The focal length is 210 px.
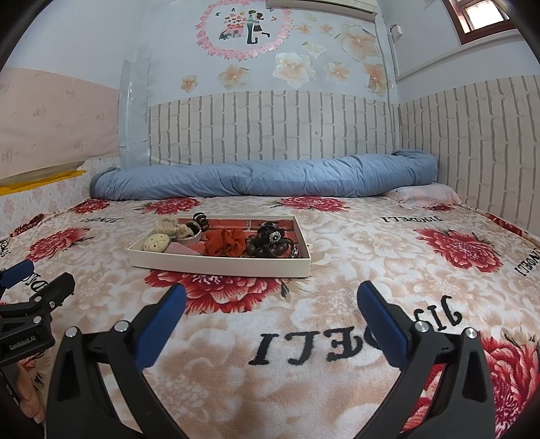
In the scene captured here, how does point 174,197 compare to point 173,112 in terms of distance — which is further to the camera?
point 173,112

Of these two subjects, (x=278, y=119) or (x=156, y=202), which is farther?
(x=278, y=119)

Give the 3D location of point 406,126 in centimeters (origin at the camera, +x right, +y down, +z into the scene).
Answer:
(94.9, -66.3, 111.7)

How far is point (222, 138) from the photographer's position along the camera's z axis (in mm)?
1257

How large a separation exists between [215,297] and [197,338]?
0.080 meters

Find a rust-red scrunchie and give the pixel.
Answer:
[225,241]

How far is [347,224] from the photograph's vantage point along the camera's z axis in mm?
547

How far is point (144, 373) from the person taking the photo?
0.135m

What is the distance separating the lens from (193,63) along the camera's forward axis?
3.537 ft

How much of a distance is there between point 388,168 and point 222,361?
992 mm

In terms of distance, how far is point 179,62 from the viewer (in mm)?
1065

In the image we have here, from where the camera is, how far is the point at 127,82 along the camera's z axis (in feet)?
3.359

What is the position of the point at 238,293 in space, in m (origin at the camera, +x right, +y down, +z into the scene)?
(-0.046, 0.104, 0.284)

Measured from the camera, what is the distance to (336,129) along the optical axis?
48.59 inches

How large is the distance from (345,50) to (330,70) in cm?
23.8

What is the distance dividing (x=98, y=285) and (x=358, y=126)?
1.518 metres

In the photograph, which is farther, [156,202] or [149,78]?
[149,78]

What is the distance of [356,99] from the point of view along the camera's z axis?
116.2 centimetres
